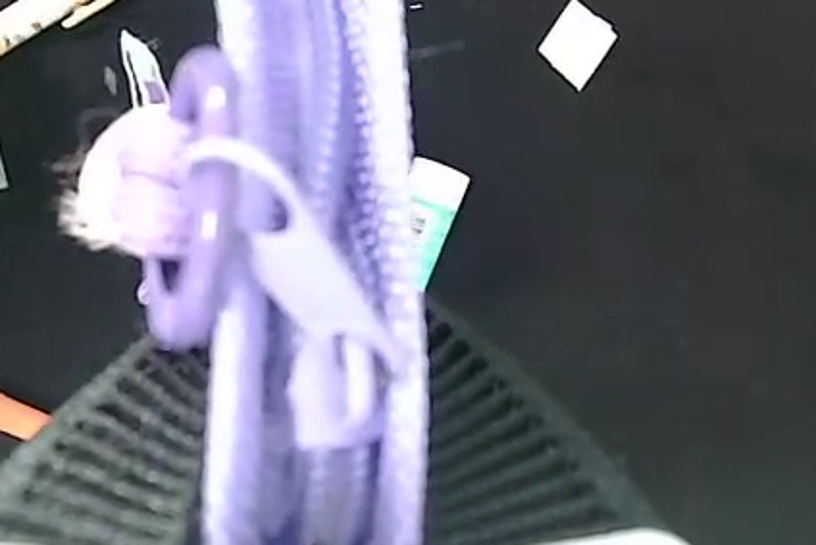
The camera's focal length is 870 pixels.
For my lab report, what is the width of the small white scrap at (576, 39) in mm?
about 22 millimetres
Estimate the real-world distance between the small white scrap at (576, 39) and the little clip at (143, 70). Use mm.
about 152 millimetres
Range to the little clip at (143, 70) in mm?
about 291 millimetres
